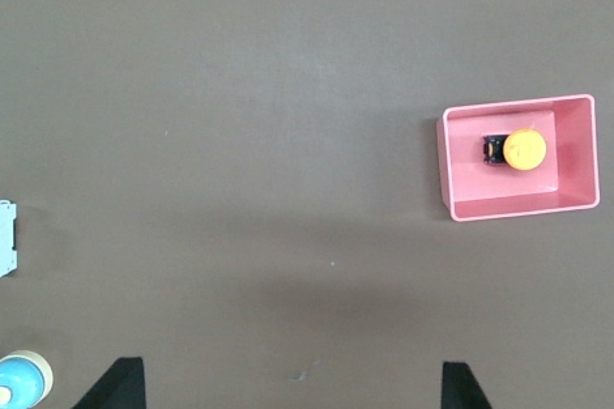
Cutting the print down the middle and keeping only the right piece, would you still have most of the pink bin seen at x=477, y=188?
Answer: Yes
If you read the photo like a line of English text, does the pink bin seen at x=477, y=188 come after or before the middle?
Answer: After
